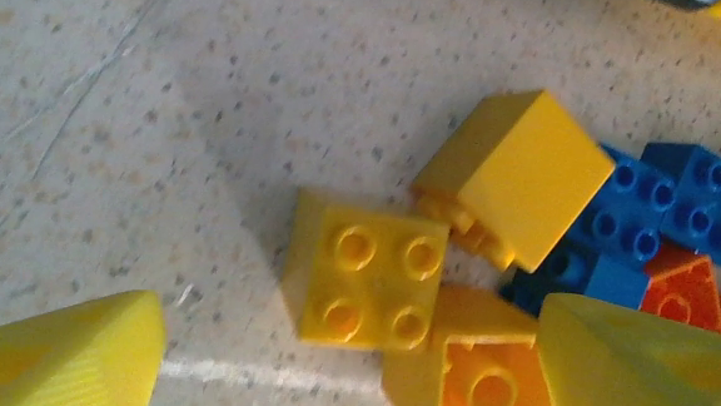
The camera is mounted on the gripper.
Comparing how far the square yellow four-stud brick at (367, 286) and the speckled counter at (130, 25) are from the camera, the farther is the speckled counter.
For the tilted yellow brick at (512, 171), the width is 4.3 cm.
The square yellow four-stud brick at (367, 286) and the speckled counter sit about 9.4 cm from each other.
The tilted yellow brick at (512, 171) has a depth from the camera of 12.7 cm.
